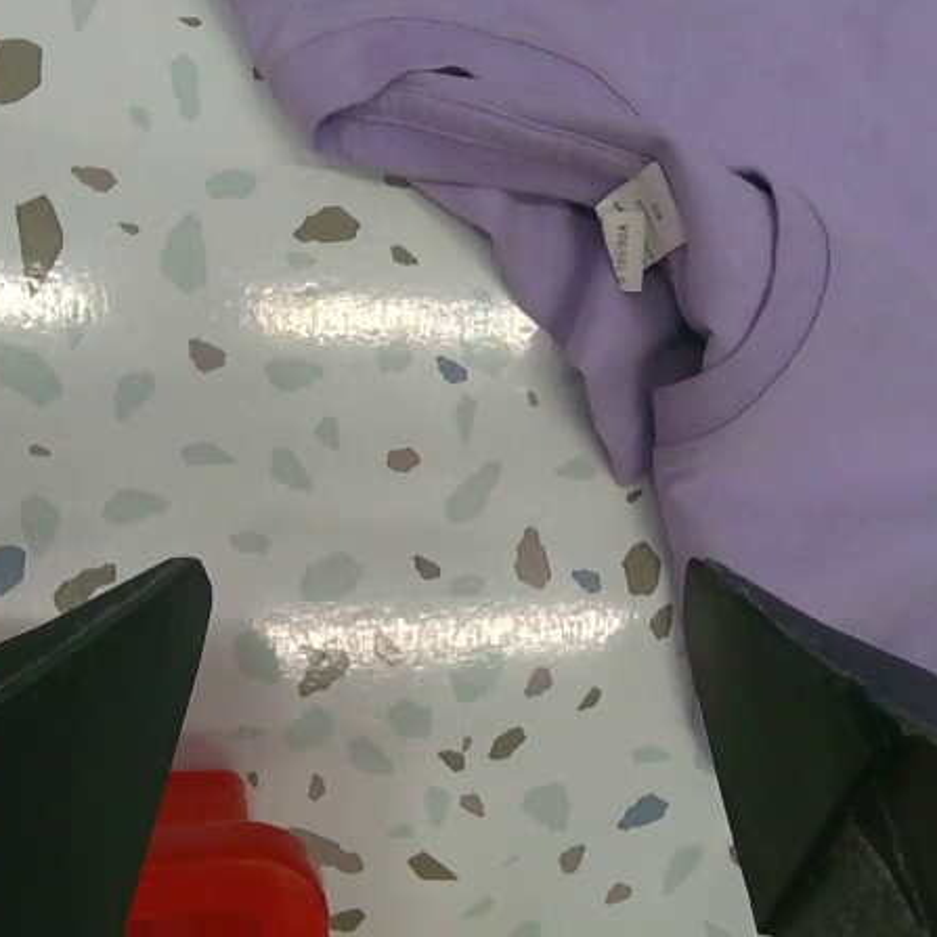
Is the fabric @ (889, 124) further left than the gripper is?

no

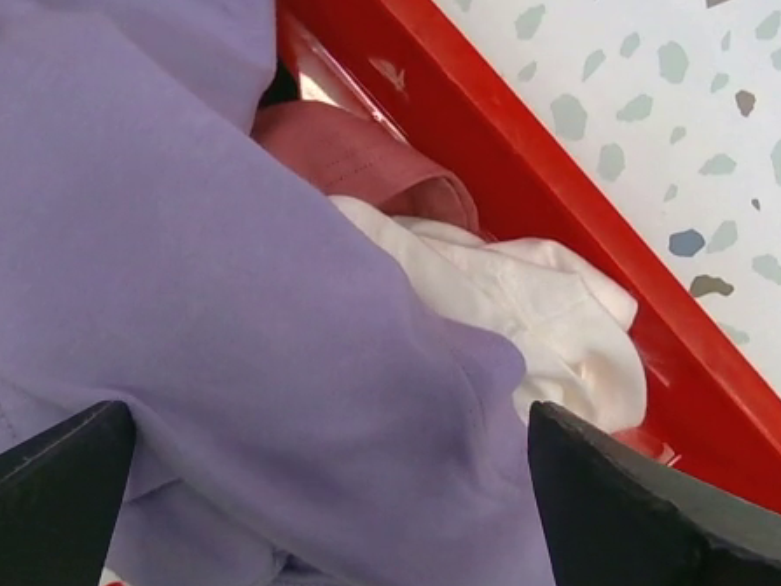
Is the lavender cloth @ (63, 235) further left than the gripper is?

yes

